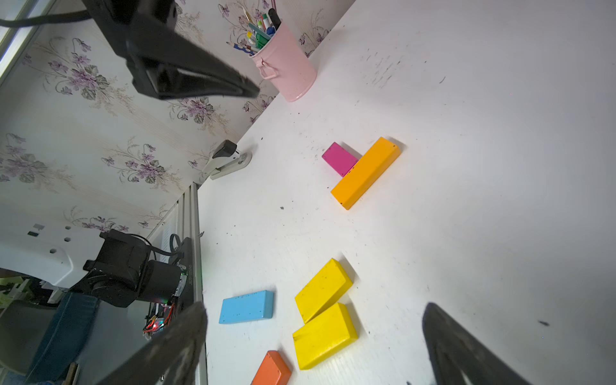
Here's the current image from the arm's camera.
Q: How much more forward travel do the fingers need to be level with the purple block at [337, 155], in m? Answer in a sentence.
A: Projected onto the approach axis, the distance from the fingertips to the purple block at [337, 155] comes to 0.226 metres.
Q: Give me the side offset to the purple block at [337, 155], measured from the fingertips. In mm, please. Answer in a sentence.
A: For the fingers to line up with the purple block at [337, 155], the hand should shift 36 millimetres right.
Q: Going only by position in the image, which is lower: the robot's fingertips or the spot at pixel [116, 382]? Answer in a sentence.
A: In the image, the spot at pixel [116, 382] appears lower than the robot's fingertips.
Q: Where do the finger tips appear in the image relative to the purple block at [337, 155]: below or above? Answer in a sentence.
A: In the image, the finger tips are below the purple block at [337, 155].
